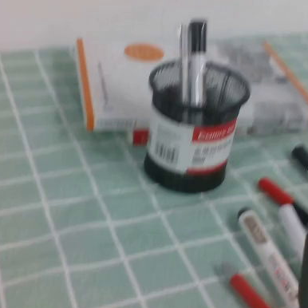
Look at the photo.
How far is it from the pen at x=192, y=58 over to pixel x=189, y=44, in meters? Roughly 0.014 m.
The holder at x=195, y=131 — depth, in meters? 0.415 m, roughly.
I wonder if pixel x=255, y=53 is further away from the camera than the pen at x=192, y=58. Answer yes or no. Yes.
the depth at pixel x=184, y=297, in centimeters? Approximately 36.3 cm.
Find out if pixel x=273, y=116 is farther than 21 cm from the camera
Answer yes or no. Yes.
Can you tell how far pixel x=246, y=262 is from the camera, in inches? I'd estimate 15.5 in.
